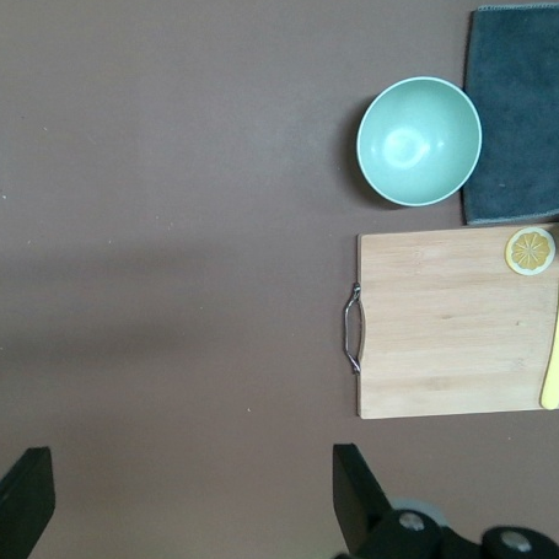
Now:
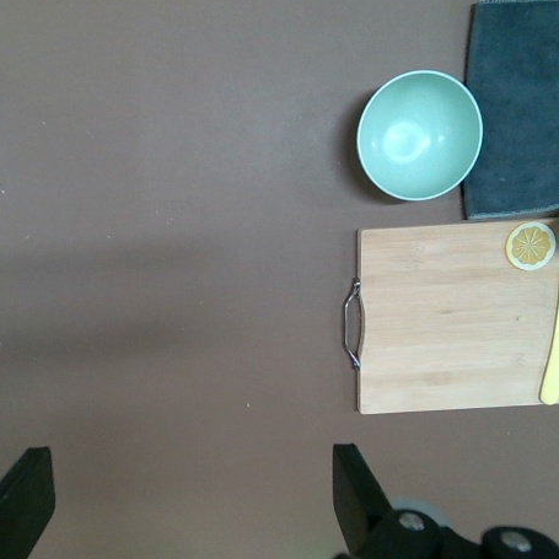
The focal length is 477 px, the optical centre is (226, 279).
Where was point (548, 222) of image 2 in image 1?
[547, 227]
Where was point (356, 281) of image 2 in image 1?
[357, 286]
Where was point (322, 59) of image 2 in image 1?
[322, 66]
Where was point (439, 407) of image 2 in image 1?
[439, 412]
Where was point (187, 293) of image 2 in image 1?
[187, 297]
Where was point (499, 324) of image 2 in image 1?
[499, 329]
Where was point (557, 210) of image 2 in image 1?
[556, 215]
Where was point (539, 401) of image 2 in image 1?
[540, 406]
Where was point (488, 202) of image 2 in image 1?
[487, 207]
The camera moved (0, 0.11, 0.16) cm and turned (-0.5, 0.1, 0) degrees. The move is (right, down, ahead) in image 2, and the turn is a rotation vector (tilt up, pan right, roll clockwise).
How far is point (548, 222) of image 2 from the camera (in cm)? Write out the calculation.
Match in image 1: (547, 227)
Lens distortion: small
With the camera's turn undone = (547, 227) rotated by (0.5, -0.1, 0) degrees = (546, 223)
Shift in x = 546 − 548 = -2 px, too small to triangulate
Depth ≈ 55.5 cm
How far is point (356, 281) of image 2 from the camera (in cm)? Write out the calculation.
Match in image 1: (357, 286)
Lens distortion: small
With the camera's turn undone = (357, 286) rotated by (0.5, -0.1, 0) degrees = (356, 282)
Shift in y = 282 − 281 = 1 px, too small to triangulate
Depth ≈ 57.2 cm
